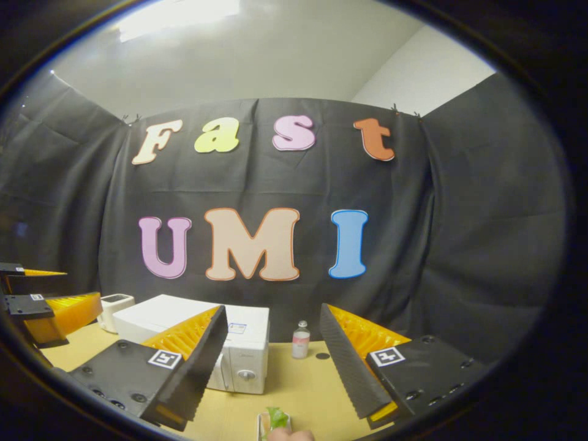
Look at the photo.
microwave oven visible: YES.
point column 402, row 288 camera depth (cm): 77
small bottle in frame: YES.
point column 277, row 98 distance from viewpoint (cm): 85
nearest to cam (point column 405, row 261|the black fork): Black fork not found.
